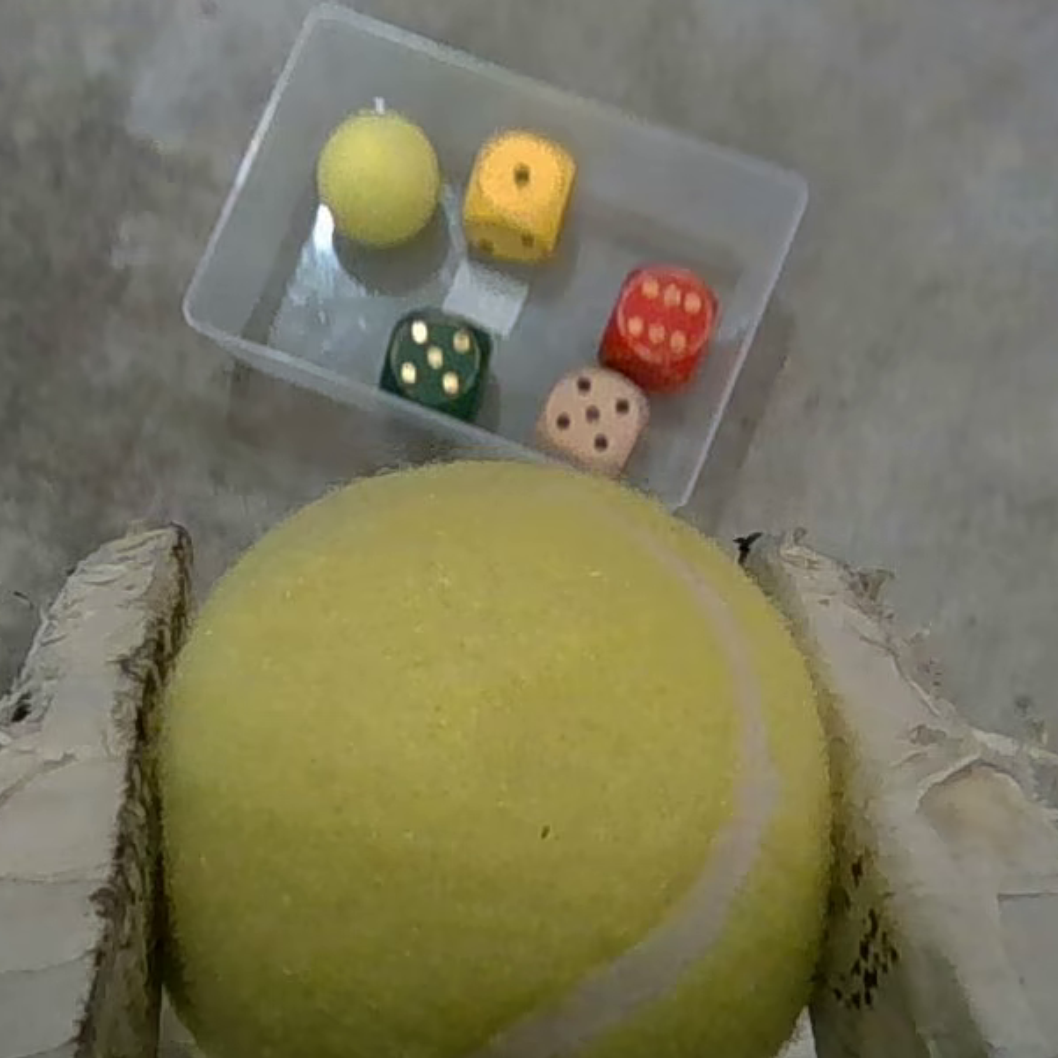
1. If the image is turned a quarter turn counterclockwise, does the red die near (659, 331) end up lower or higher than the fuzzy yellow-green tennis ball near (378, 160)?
higher
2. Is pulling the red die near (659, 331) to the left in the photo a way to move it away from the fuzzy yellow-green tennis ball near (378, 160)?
no
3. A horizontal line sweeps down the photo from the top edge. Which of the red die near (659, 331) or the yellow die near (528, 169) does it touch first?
the yellow die
